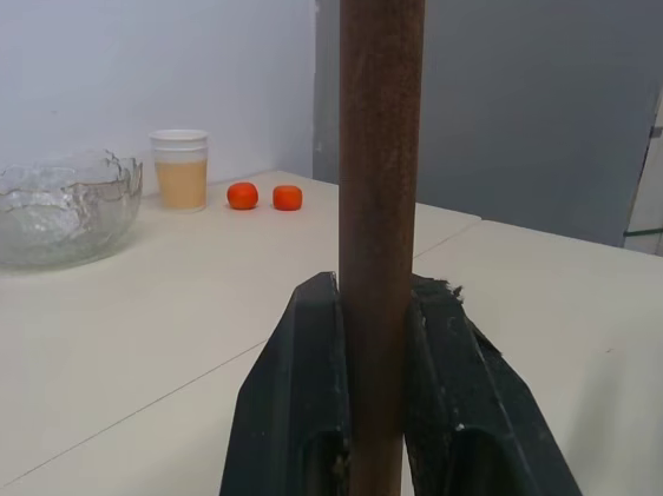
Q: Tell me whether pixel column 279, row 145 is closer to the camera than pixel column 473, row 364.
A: No.
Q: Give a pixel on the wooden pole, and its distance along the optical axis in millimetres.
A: column 381, row 196, 72 millimetres
